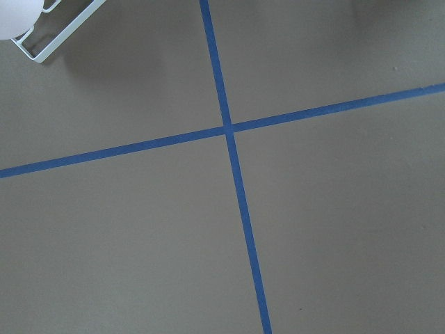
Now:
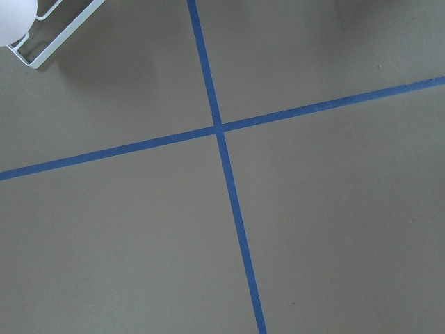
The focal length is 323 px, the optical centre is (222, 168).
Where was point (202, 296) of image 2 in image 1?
[208, 299]
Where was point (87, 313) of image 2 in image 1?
[90, 315]
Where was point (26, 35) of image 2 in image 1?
[31, 28]
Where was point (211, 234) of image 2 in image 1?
[218, 236]
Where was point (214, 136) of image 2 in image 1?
[223, 136]
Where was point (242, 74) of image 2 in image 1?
[253, 73]
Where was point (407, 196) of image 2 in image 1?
[420, 202]
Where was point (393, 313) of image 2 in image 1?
[401, 320]
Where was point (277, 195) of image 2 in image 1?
[287, 199]
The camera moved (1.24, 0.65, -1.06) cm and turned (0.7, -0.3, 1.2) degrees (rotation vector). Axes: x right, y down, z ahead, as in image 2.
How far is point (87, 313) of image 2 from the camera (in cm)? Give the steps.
Match in image 1: (90, 315)
Lens distortion: small
With the camera's turn undone = (90, 315) rotated by (-0.7, 0.3, -1.2) degrees = (94, 322)
Shift in y = 322 - 313 = 9 px, too small to triangulate
Depth by eye ≈ 40.3 cm
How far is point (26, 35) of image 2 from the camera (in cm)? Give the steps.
Match in image 1: (31, 28)
Lens distortion: small
With the camera's turn undone = (31, 28) rotated by (-0.7, 0.3, -1.2) degrees = (31, 37)
Shift in x = 31 - 26 = 5 px, too small to triangulate
Depth by eye ≈ 39.0 cm
